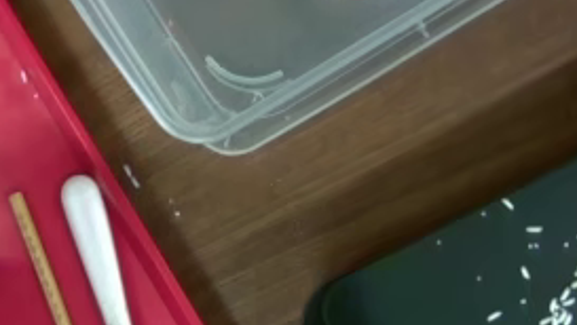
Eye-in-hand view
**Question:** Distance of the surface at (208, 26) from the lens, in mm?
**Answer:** Approximately 350 mm.

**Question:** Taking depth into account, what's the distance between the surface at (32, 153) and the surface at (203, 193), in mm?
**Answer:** Approximately 96 mm.

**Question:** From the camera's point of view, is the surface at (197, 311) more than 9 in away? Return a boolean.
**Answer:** True

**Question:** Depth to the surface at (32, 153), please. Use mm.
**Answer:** Approximately 353 mm.

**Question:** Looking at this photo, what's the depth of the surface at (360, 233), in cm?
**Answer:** Approximately 35.1 cm.

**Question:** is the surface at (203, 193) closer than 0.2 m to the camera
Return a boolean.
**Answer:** False

